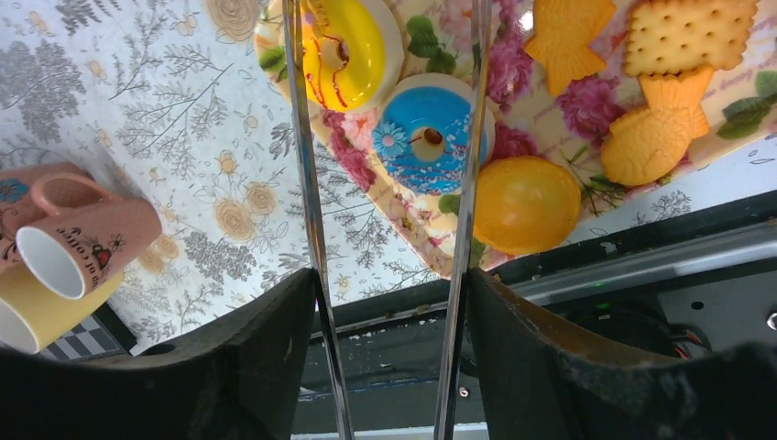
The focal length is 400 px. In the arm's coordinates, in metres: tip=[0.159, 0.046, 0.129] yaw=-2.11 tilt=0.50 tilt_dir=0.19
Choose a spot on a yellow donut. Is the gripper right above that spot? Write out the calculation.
Yellow donut: pixel (353, 55)
Going straight down, the gripper lands at: (447, 182)
Error right in the picture ≈ -0.055 m
Error up in the picture ≈ 0.065 m
Picture right, in the arm's axes = (cos(yaw), sin(yaw)) = (cos(-2.11), sin(-2.11)) = (-0.513, -0.858)
Picture up, in the arm's axes = (-sin(yaw), cos(yaw)) = (0.858, -0.513)
Move = error right × picture right + error up × picture up = -0.055 × (-0.513, -0.858) + 0.065 × (0.858, -0.513) = (0.084, 0.014) m
New position = tip + move = (0.159, 0.046) + (0.084, 0.014) = (0.243, 0.060) m
Distance to move = √(0.084² + 0.014²) = 0.085 m
Lined up (within 0.02 m)? 0.085 ≥ 0.02, so no
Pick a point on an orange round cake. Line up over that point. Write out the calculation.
Orange round cake: pixel (527, 203)
Going straight down, the gripper lands at: (447, 182)
Error right in the picture ≈ 0.044 m
Error up in the picture ≈ -0.006 m
Picture right, in the arm's axes = (cos(yaw), sin(yaw)) = (cos(-2.11), sin(-2.11)) = (-0.513, -0.858)
Picture up, in the arm's axes = (-sin(yaw), cos(yaw)) = (0.858, -0.513)
Move = error right × picture right + error up × picture up = 0.044 × (-0.513, -0.858) + (-0.006) × (0.858, -0.513) = (-0.028, -0.035) m
New position = tip + move = (0.159, 0.046) + (-0.028, -0.035) = (0.131, 0.011) m
Distance to move = √((-0.028)² + (-0.035)²) = 0.045 m
Lined up before moving (within 0.02 m)? 0.045 ≥ 0.02, so no
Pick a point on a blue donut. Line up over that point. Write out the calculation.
Blue donut: pixel (431, 137)
Going straight down, the gripper lands at: (447, 182)
Error right in the picture ≈ -0.015 m
Error up in the picture ≈ 0.019 m
Picture right, in the arm's axes = (cos(yaw), sin(yaw)) = (cos(-2.11), sin(-2.11)) = (-0.513, -0.858)
Picture up, in the arm's axes = (-sin(yaw), cos(yaw)) = (0.858, -0.513)
Move = error right × picture right + error up × picture up = -0.015 × (-0.513, -0.858) + 0.019 × (0.858, -0.513) = (0.024, 0.003) m
New position = tip + move = (0.159, 0.046) + (0.024, 0.003) = (0.183, 0.049) m
Distance to move = √(0.024² + 0.003²) = 0.024 m
Lined up before moving (within 0.02 m)? 0.024 ≥ 0.02, so no
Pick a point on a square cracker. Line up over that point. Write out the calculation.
Square cracker: pixel (692, 35)
Going straight down, the gripper lands at: (447, 182)
Error right in the picture ≈ 0.102 m
Error up in the picture ≈ 0.075 m
Picture right, in the arm's axes = (cos(yaw), sin(yaw)) = (cos(-2.11), sin(-2.11)) = (-0.513, -0.858)
Picture up, in the arm's axes = (-sin(yaw), cos(yaw)) = (0.858, -0.513)
Move = error right × picture right + error up × picture up = 0.102 × (-0.513, -0.858) + 0.075 × (0.858, -0.513) = (0.012, -0.126) m
New position = tip + move = (0.159, 0.046) + (0.012, -0.126) = (0.171, -0.080) m
Distance to move = √(0.012² + (-0.126)²) = 0.127 m
Lined up before moving (within 0.02 m)? 0.127 ≥ 0.02, so no
